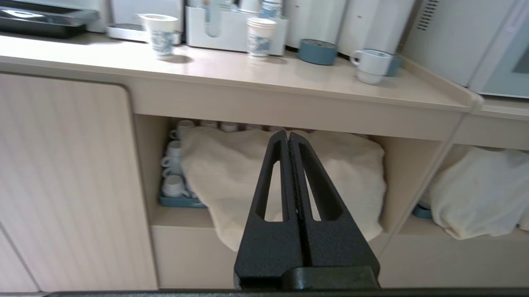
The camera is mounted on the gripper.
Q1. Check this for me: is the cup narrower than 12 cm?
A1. Yes.

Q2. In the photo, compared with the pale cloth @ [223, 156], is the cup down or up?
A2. Up.

